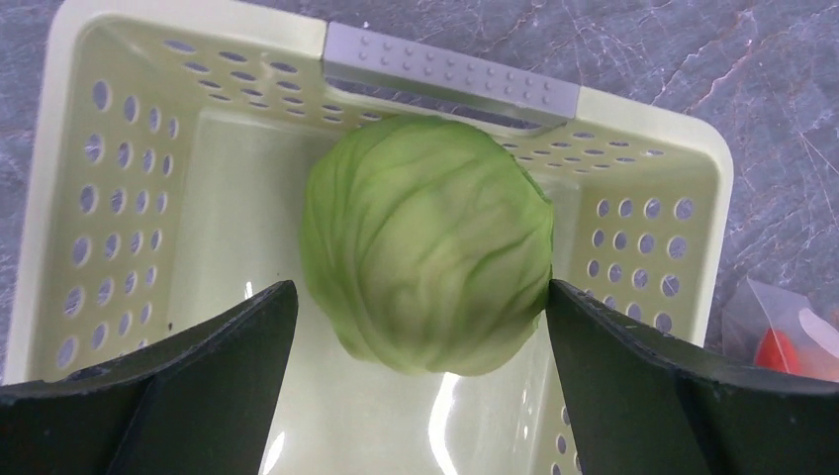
Q1. Where in 3D space is the cabbage, relative to the camera? Use the camera axes x right, y down, z forward and give the answer in cm.
A1. (0.0, -0.2, 12.5)

